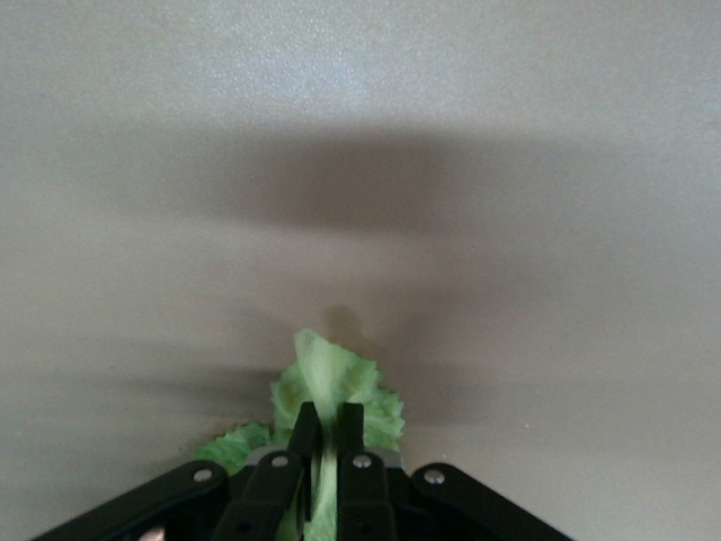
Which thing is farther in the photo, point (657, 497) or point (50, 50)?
point (657, 497)

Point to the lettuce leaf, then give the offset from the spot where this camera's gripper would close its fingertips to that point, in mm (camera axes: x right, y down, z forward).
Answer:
(328, 395), offset (-1, -17, -11)

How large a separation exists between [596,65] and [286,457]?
0.151 metres

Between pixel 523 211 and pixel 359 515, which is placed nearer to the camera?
pixel 359 515

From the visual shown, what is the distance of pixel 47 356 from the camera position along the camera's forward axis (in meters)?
0.169

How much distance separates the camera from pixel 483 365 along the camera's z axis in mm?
172

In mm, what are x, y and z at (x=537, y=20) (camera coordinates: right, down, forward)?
(53, -77, 132)

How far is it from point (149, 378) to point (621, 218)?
0.187m

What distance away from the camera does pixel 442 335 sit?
0.167m

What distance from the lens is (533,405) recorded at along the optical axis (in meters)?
0.178

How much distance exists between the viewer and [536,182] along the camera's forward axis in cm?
14.8

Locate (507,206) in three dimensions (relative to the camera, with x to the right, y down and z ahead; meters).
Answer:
(0.050, -0.023, 0.151)

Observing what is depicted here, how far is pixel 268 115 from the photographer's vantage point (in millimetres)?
140

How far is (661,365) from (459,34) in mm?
148

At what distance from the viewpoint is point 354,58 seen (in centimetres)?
13.5

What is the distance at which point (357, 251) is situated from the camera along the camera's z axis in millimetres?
156

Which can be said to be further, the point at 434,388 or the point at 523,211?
the point at 434,388

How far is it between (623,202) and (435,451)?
0.401 feet
